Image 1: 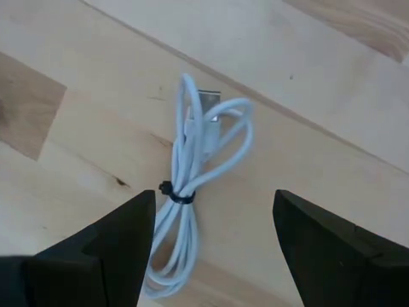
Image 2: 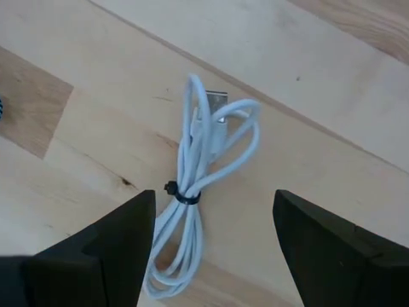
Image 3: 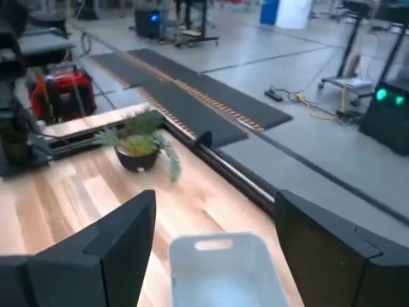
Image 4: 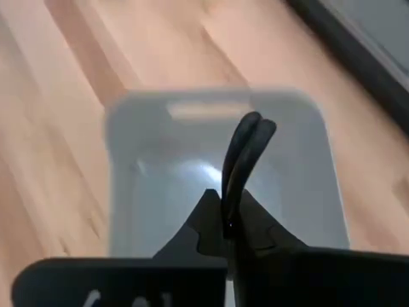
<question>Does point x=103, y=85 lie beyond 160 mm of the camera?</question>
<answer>Yes</answer>
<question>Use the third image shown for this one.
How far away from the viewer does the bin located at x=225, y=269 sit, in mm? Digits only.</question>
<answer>423</answer>
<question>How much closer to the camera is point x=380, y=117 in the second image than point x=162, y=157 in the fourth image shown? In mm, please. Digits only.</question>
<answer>99</answer>
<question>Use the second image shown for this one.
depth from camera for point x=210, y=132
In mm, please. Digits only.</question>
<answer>118</answer>
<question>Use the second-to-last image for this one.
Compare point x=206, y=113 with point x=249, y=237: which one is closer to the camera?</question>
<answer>point x=249, y=237</answer>
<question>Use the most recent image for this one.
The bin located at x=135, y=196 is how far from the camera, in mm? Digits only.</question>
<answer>231</answer>
